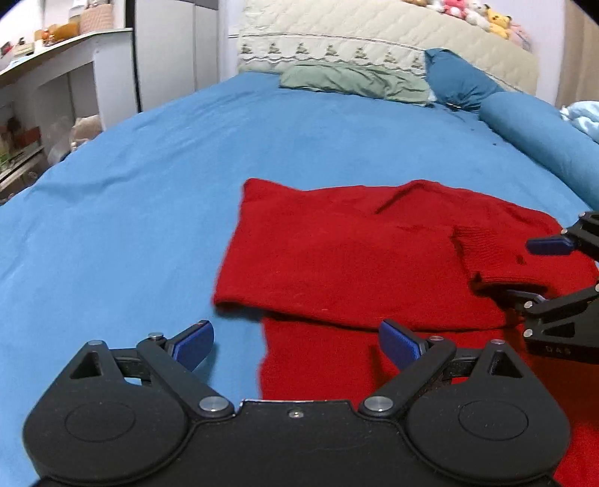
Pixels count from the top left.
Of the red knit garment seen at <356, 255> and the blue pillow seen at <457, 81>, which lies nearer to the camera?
The red knit garment
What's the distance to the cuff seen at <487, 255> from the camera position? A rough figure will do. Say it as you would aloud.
Twenty centimetres
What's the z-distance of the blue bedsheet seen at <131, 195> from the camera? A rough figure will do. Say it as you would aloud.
Twenty-nine centimetres
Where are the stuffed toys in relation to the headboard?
The stuffed toys are along the top of the headboard.
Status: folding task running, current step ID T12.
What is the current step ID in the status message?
T12
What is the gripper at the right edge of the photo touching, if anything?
It appears to be touching the ribbed part of the red garment.
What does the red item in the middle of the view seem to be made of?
It seems to be made of soft knitted fabric.
